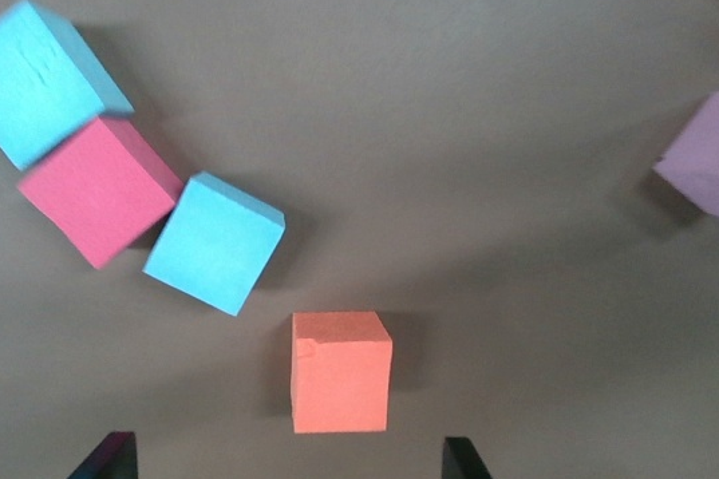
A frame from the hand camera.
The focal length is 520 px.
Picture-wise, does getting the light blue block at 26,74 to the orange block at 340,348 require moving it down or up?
down
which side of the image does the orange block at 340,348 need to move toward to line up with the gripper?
left
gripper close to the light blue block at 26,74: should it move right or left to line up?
left
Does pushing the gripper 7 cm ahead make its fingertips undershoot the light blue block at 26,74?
Yes.
